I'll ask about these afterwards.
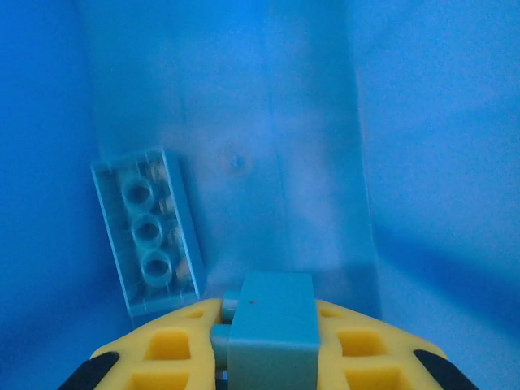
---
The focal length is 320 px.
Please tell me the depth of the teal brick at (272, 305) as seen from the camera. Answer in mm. About 73 mm.
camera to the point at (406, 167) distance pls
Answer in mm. About 121 mm.
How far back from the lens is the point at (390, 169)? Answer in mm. About 133 mm.
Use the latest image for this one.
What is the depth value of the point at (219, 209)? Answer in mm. About 153 mm.
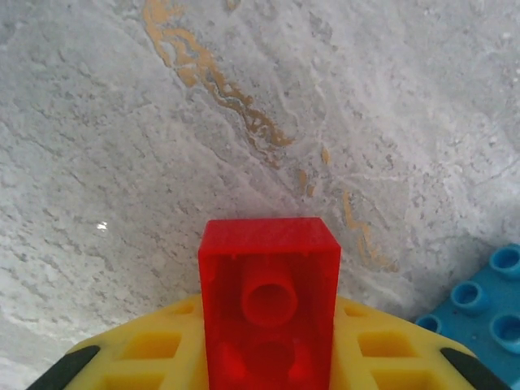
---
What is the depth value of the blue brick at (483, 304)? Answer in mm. About 93 mm.
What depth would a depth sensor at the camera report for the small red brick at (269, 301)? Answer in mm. About 75 mm.
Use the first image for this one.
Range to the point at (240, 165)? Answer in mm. About 153 mm.
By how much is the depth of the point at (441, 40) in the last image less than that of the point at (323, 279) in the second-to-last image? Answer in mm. 71 mm.
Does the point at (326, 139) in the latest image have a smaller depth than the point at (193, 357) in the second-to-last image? Nope.
